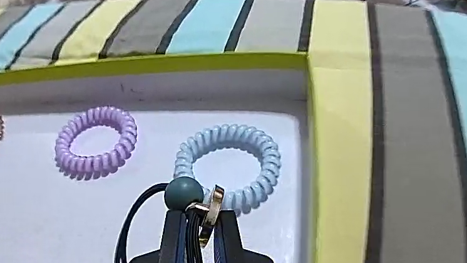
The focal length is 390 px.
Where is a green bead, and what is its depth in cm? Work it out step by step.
Location: (183, 191)
Edge pixels: (165, 201), (199, 184)
Size in pixels = sqrt((199 - 165)^2 + (201 - 184)^2) = 38 px
True size ≈ 1.3 cm
Depth = focal length * true size / size in pixels = 390 * 1.3 / 38 = 13.3 cm
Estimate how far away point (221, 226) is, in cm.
10.8
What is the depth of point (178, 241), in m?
0.102
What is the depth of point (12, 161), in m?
0.239
